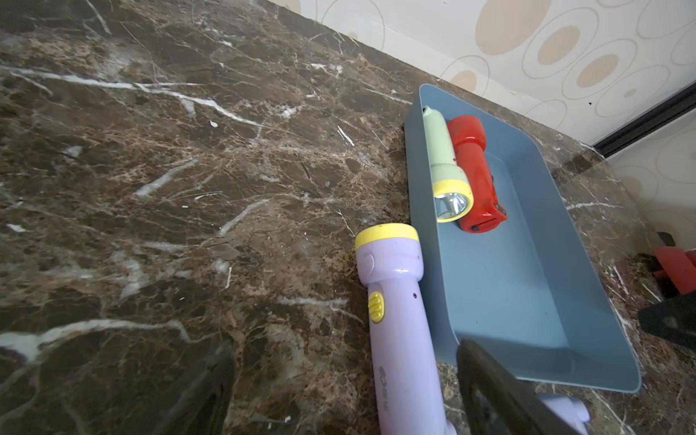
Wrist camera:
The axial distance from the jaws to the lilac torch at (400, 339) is 3 cm.
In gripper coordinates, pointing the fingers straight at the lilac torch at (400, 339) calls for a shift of 3 cm to the right and 3 cm down.
